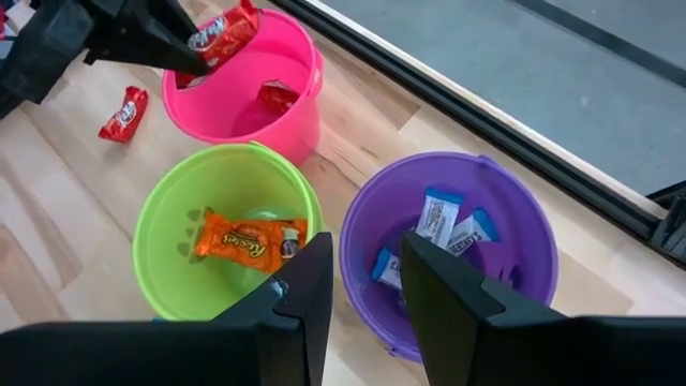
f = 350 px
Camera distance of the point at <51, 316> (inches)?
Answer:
15 in, roughly.
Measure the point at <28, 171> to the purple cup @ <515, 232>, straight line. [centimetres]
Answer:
They're about 58 cm apart.
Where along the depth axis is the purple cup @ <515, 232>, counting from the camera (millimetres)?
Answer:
The depth is 275 mm.
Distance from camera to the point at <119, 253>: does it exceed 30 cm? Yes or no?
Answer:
yes
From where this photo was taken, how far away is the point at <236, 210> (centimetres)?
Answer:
Roughly 37 cm from the viewpoint.
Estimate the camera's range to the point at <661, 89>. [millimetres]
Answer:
Looks like 1255 mm.
